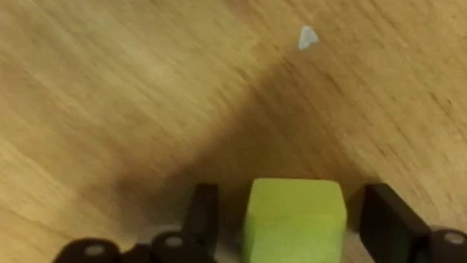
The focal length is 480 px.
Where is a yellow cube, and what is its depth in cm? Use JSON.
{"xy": [295, 245], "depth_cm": 14.4}
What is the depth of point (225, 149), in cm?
15.7
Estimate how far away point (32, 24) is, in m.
0.140
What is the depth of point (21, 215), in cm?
16.3
